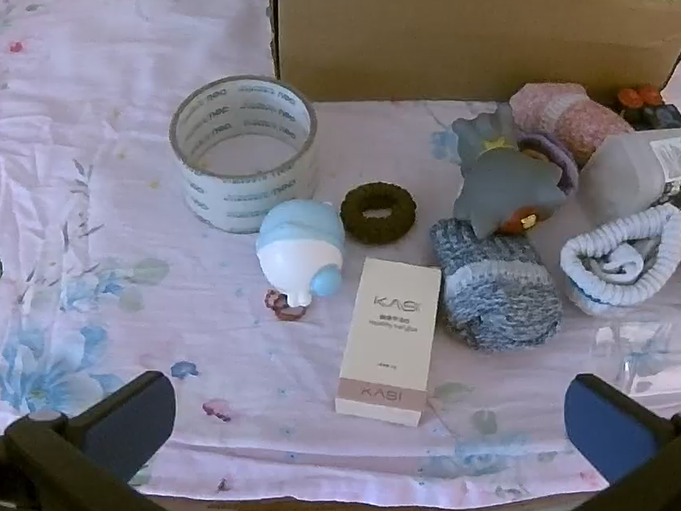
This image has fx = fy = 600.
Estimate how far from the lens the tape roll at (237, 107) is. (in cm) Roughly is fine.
36 centimeters

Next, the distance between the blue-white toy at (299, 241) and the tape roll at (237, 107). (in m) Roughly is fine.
0.12 meters

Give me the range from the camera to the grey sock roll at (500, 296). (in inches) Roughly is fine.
11 inches

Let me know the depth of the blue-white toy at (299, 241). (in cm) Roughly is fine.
29 centimeters

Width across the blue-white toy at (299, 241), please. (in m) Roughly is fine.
0.04 meters

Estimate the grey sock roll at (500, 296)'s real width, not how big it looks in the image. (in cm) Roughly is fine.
5 centimeters

